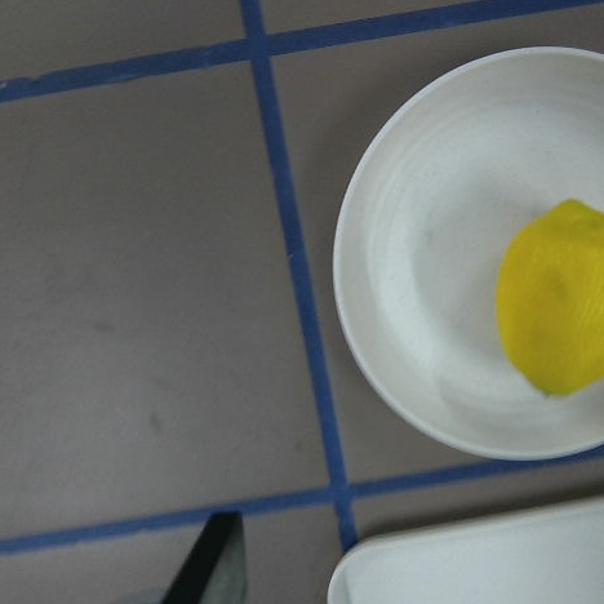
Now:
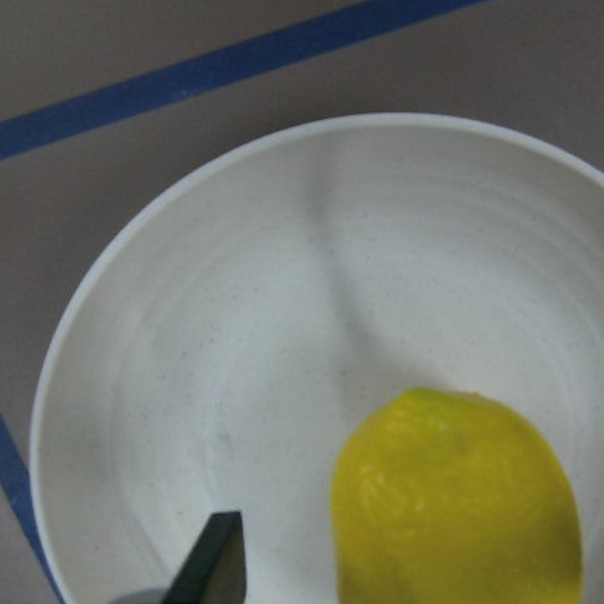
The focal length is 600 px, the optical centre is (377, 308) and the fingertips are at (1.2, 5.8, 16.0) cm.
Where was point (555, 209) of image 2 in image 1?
out of view
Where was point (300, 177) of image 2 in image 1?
[511, 80]
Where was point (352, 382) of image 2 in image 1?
[510, 211]
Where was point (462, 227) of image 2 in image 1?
[591, 127]
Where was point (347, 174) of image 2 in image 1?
[537, 83]
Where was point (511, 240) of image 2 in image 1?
out of view
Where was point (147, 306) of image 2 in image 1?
[407, 144]
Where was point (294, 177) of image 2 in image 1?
[509, 80]
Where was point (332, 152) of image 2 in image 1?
[535, 67]
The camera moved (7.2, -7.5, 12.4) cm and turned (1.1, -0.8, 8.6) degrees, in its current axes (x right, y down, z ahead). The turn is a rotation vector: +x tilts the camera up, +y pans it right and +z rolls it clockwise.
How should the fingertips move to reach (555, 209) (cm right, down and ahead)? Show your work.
Same point in image 1: out of view, so can't triangulate
Depth by eye ~ 16.5 cm
Right of the camera = (x - centre x) * depth / focal length = (555 - 377) * 16.5 / 600 = 4.9 cm
Down from the camera = (y - centre y) * depth / focal length = (209 - 308) * 16.5 / 600 = -2.7 cm
Offset = (right, down, depth) - fingertips = (4.9, -2.7, 16.5) - (1.2, 5.8, 16.0) = (3.7, -8.5, 0.5) cm
Between the fingers? no
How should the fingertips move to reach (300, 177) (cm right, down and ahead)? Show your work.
Same point in image 1: (511, 80)
Lens distortion: small
Corrected for the turn = (511, 80) rotated by (-1.1, 0.8, -8.6) degrees = (484, 74)
Parallax in x = 484 - 300 = 184 px
Pixels from centre = 484 - 377 = 107 px
Depth = (focal length * move right - pixels from centre * move ahead) / parallax = (600 * 7.2 - 107 * 12.4) / 184 = (4320 - 1326.8) / 184 = 2993.2 / 184 = 16.3 cm
Right of the camera = (x - centre x) * depth / focal length = (300 - 377) * 16.3 / 600 = -2.1 cm
Down from the camera = (y - centre y) * depth / focal length = (177 - 308) * 16.3 / 600 = -3.6 cm
Offset = (right, down, depth) - fingertips = (-2.1, -3.6, 16.3) - (1.2, 5.8, 16.0) = (-3.3, -9.4, 0.3) cm
Between the fingers? no
